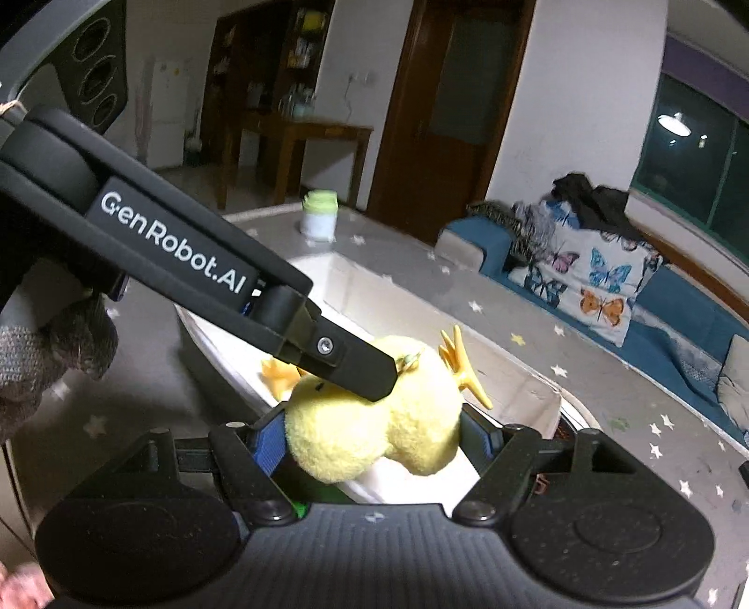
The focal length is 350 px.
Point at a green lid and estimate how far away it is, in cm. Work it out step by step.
Location: (318, 202)
Endpoints: (303, 202), (337, 202)
Span in pixels = 337 - 303 = 34 px
Actual span ~ 5.8 cm
Distance = focal length * actual span / span in pixels = 350 * 5.8 / 34 = 59.7 cm
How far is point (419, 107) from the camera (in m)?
2.097
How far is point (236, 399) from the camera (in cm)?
22.9
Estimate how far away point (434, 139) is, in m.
2.148
